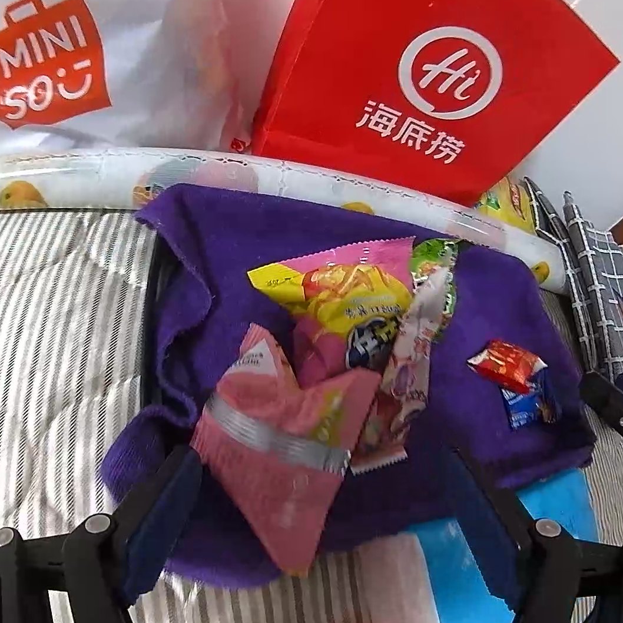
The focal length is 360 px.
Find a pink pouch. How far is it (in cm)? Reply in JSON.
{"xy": [274, 442], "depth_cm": 12.0}
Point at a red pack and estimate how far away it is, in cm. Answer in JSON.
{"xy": [421, 72], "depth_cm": 19.9}
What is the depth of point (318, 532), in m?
0.123
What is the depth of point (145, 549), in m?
0.067
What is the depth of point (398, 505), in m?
0.191
